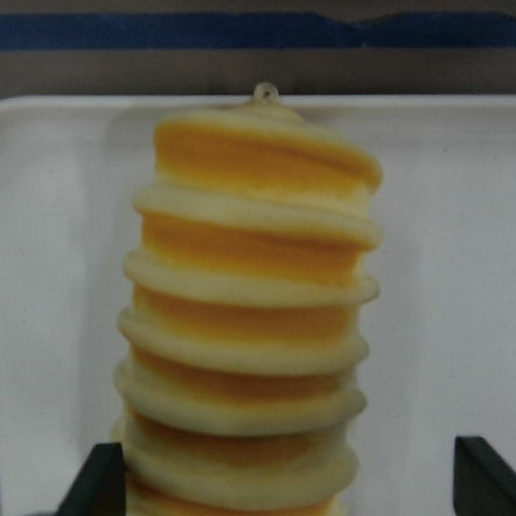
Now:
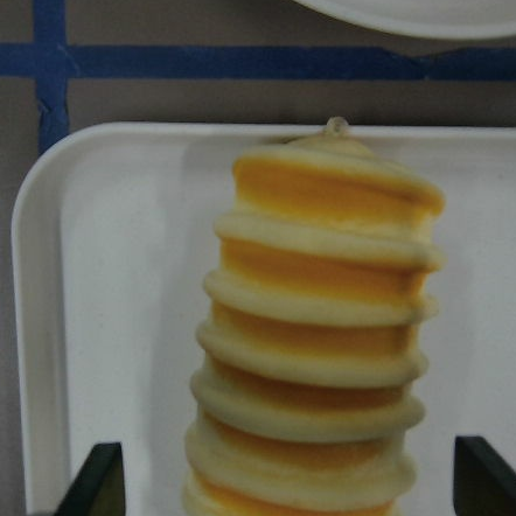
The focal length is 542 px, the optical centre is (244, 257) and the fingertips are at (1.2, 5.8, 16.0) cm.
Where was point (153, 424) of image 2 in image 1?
[83, 424]
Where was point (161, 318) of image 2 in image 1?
[86, 308]
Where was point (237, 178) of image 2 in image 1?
[157, 147]
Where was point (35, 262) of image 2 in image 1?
out of view
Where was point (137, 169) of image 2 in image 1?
[55, 148]
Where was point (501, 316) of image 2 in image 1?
[449, 299]
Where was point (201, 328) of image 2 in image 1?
[122, 316]
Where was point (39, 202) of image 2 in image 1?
out of view
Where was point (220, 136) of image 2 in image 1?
[143, 108]
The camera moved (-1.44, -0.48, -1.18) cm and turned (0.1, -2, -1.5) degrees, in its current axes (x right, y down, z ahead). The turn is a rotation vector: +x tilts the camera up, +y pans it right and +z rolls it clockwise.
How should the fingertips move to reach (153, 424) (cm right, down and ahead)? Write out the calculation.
Same point in image 1: (83, 424)
Lens distortion: small
With the camera's turn undone = (83, 424) rotated by (-0.1, 2, 1.5) degrees = (99, 419)
Shift in x = 99 - 153 = -54 px
Pixels from centre = 99 - 244 = -145 px
Depth = (focal length × move right - pixels from centre × move ahead) / shift = (542 × (-1.44) - (-145) × (-1.18)) / (-54) = (-780.48 - 171.1) / (-54) = -951.58 / (-54) = 17.6 cm
Right of the camera = (x - centre x) × depth / focal length = (153 - 244) × 17.6 / 542 = -3.0 cm
Down from the camera = (y - centre y) × depth / focal length = (424 - 257) × 17.6 / 542 = 5.4 cm
From the fingertips = (right, down, depth) - fingertips = (-3.0, 5.4, 17.6) - (1.2, 5.8, 16.0) = (-4.2, -0.4, 1.6) cm
Between the fingers? no
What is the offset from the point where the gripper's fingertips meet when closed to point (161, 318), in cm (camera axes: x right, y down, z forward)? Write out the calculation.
Same point in image 1: (86, 308)
Lens distortion: small
With the camera's turn undone = (86, 308) rotated by (-0.1, 2, 1.5) degrees = (105, 305)
Shift in x = 105 - 161 = -56 px
Pixels from centre = 105 - 244 = -139 px
Depth = (focal length × move right - pixels from centre × move ahead) / shift = (542 × (-1.44) - (-139) × (-1.18)) / (-56) = (-780.48 - 164.02) / (-56) = -944.5 / (-56) = 16.9 cm
Right of the camera = (x - centre x) × depth / focal length = (161 - 244) × 16.9 / 542 = -2.6 cm
Down from the camera = (y - centre y) × depth / focal length = (318 - 257) × 16.9 / 542 = 1.9 cm
From the fingertips = (right, down, depth) - fingertips = (-2.6, 1.9, 16.9) - (1.2, 5.8, 16.0) = (-3.8, -3.9, 0.9) cm
Between the fingers? no
